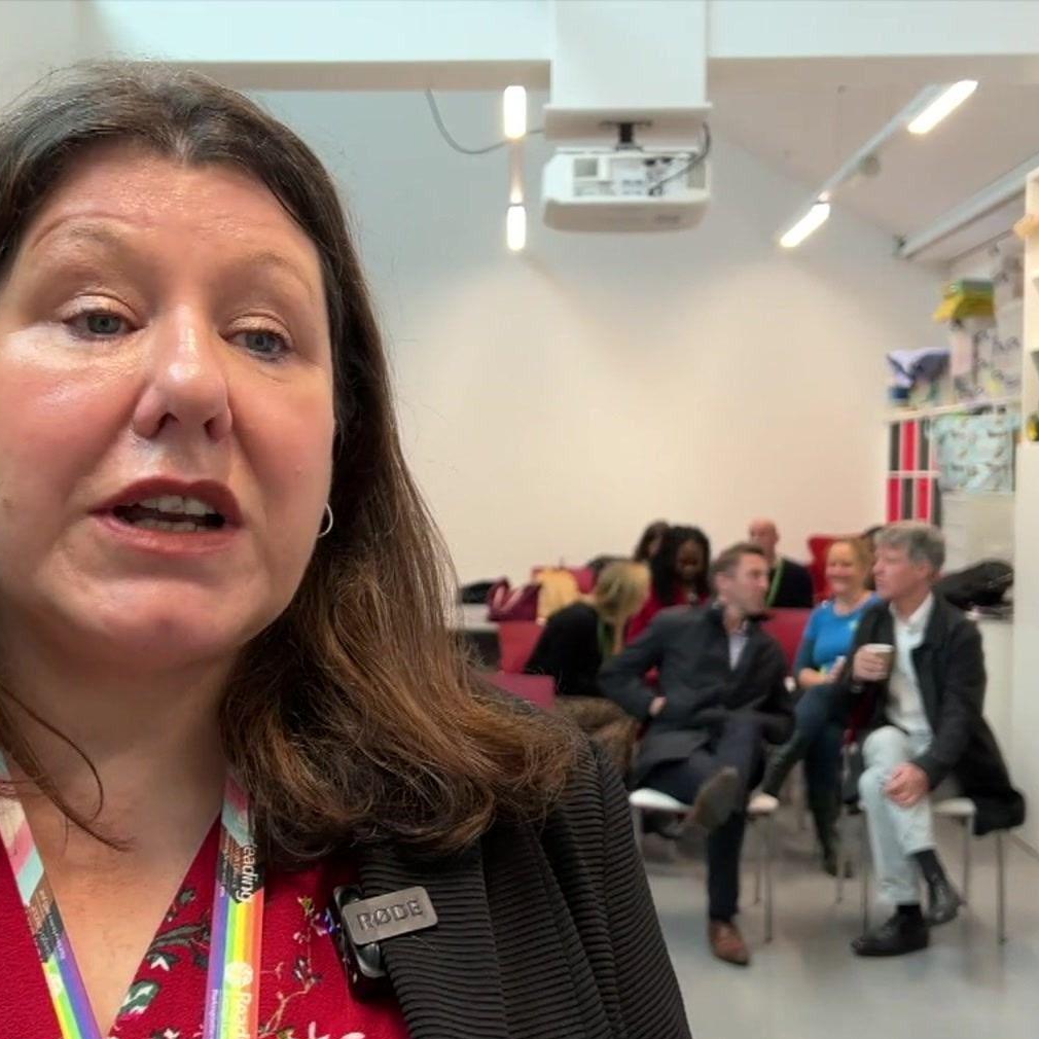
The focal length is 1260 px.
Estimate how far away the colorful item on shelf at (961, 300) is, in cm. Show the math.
Opposite edges: (937, 306), (995, 306)
True span ≈ 30.9 cm
Span in pixels = 995 - 937 = 58 px
Distance from the camera = focal length × true span / span in pixels = 1260 × 30.9 / 58 = 671.3 cm
